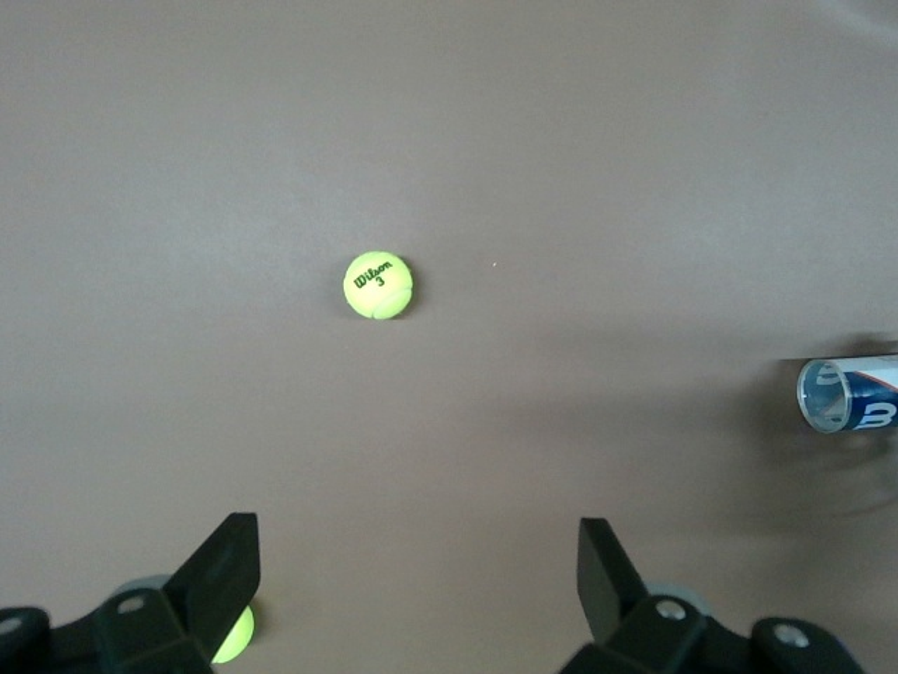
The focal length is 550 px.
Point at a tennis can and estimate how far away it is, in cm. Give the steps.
Pixel: (848, 393)
Edge pixels: (845, 358), (849, 430)
Size in the image = sqrt((849 - 845)**2 + (430 - 358)**2) = 72 px
Real size ~ 7.1 cm
Distance from the camera = focal length * real size / size in the image = 550 * 7.1 / 72 = 54.2 cm
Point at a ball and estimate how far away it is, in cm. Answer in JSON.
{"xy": [378, 284], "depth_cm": 52.4}
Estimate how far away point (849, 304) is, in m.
0.583
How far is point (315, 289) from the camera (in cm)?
58.6
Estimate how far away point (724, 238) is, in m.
0.577
